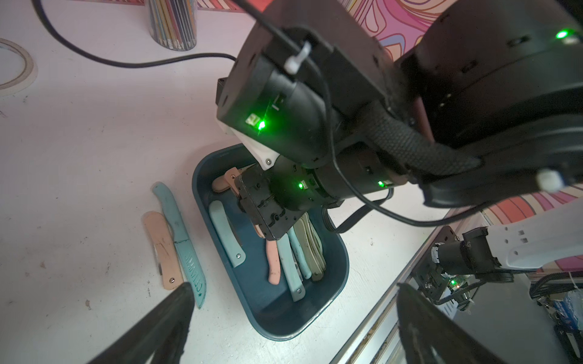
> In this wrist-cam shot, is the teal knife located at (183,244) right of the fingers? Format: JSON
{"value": false}
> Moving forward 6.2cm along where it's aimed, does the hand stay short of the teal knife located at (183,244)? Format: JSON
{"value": true}
